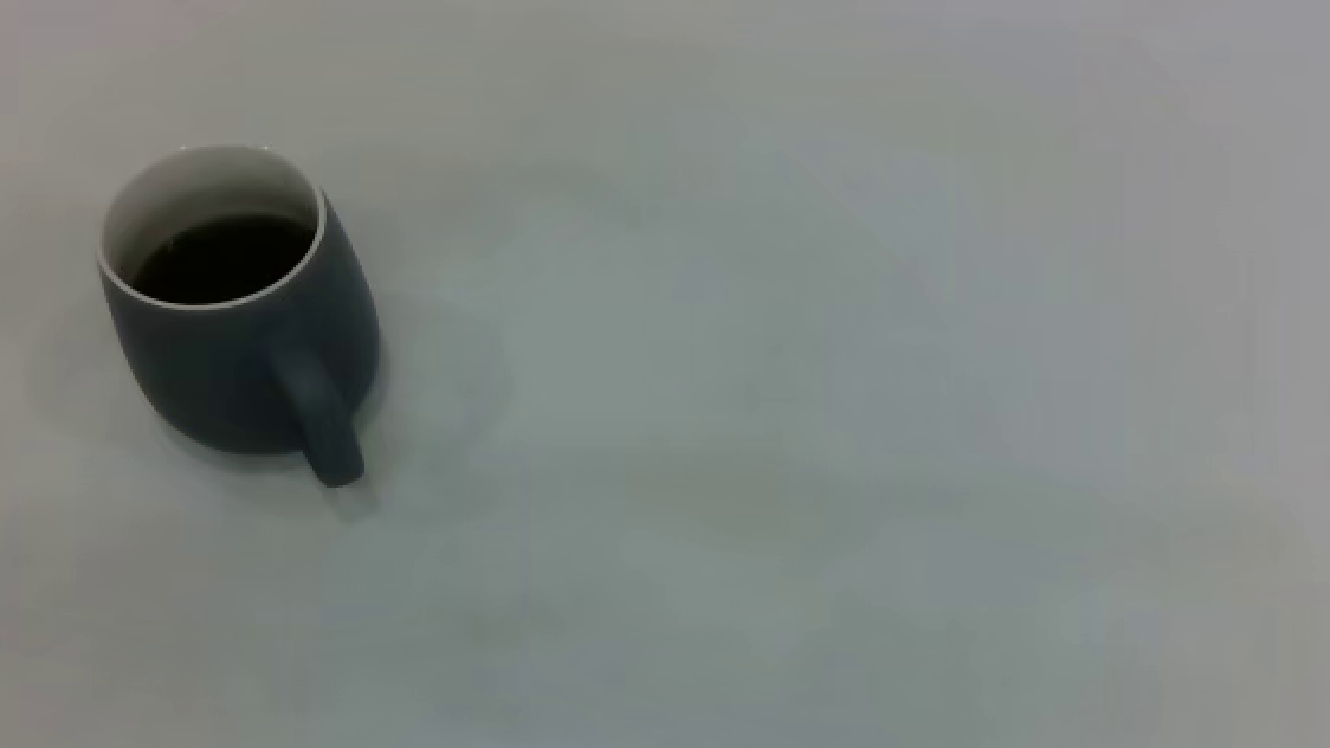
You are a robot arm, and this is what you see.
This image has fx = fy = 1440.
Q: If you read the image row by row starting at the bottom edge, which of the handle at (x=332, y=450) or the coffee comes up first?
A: the handle
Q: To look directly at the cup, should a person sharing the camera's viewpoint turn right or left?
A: left
